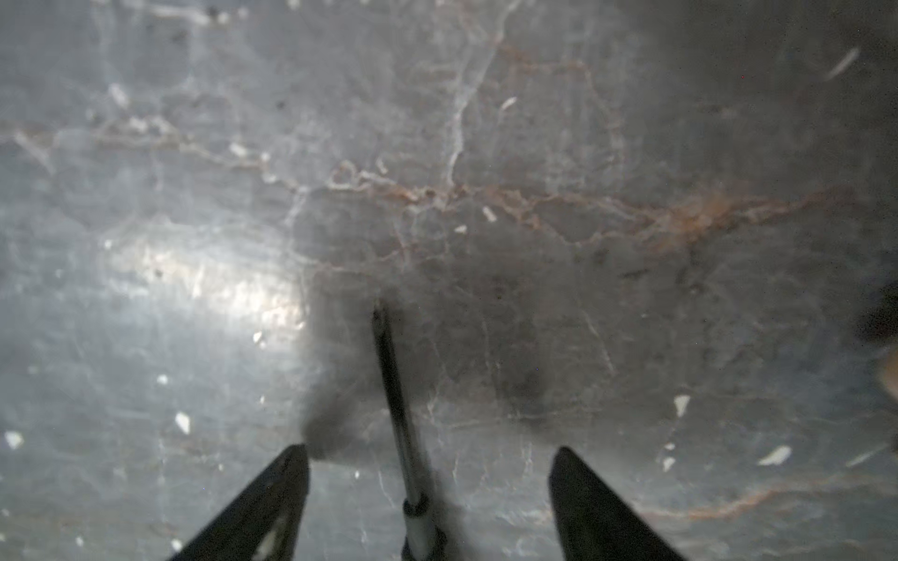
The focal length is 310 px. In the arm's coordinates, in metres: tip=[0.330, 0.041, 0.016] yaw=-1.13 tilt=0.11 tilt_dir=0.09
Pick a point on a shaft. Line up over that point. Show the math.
Shaft: pixel (393, 384)
Going straight down, the gripper lands at: (426, 443)
Gap right in the image ≈ -0.010 m
Gap up in the image ≈ 0.023 m
Image right, in the arm's axes = (cos(yaw), sin(yaw)) = (cos(-1.13), sin(-1.13)) = (0.427, -0.904)
Image up, in the arm's axes = (-sin(yaw), cos(yaw)) = (0.904, 0.427)
Move = gap right × image right + gap up × image up = -0.010 × (0.427, -0.904) + 0.023 × (0.904, 0.427) = (0.017, 0.019) m
Goal = tip + move = (0.330, 0.041) + (0.017, 0.019) = (0.347, 0.060) m
Length of the move = √(0.017² + 0.019²) = 0.025 m
Lined up already (within 0.02 m)? 0.025 ≥ 0.02, so no
